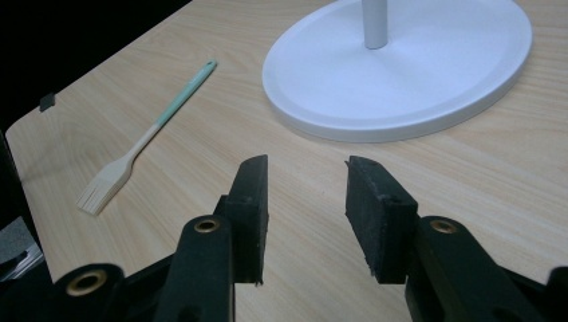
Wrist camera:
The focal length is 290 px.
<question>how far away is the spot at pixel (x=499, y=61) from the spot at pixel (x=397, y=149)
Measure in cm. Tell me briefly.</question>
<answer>Approximately 9.3 cm.</answer>
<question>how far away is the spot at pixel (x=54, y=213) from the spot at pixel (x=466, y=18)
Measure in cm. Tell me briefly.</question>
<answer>Approximately 38.6 cm.</answer>
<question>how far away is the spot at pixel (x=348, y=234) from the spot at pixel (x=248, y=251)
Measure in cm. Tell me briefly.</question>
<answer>Approximately 9.9 cm.</answer>
